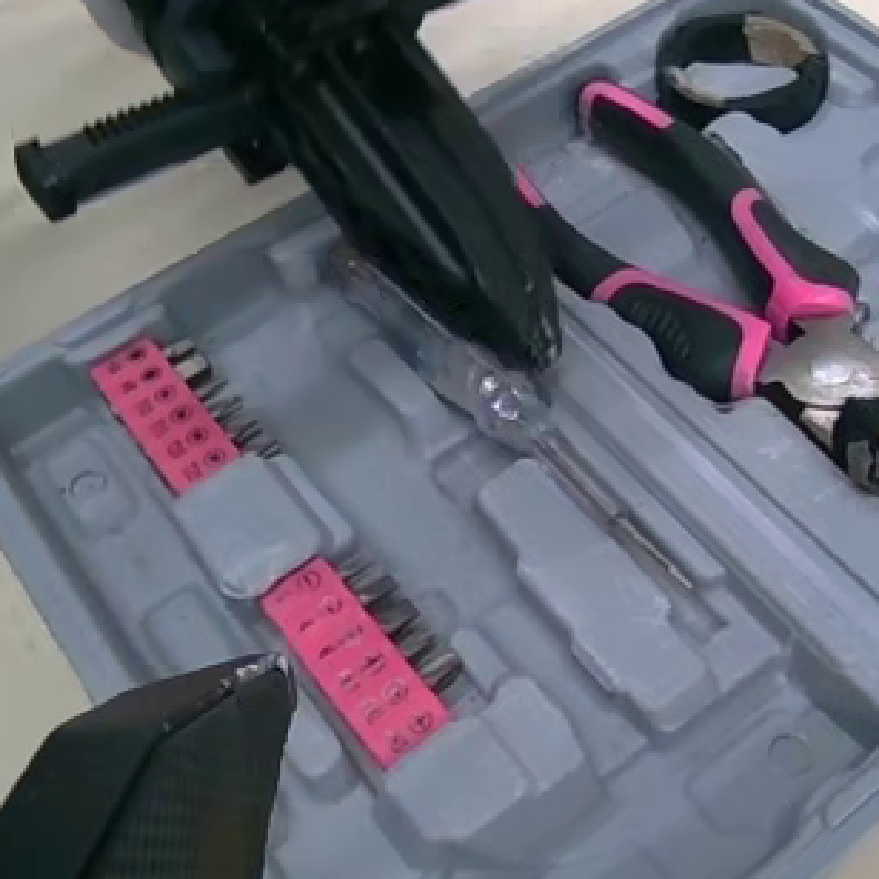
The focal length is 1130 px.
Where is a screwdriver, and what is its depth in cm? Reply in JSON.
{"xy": [469, 380], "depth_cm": 25.5}
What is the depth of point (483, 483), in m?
0.24
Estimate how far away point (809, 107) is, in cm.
29.1
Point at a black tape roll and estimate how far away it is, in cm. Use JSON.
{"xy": [729, 38], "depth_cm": 30.8}
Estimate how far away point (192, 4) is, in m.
0.21
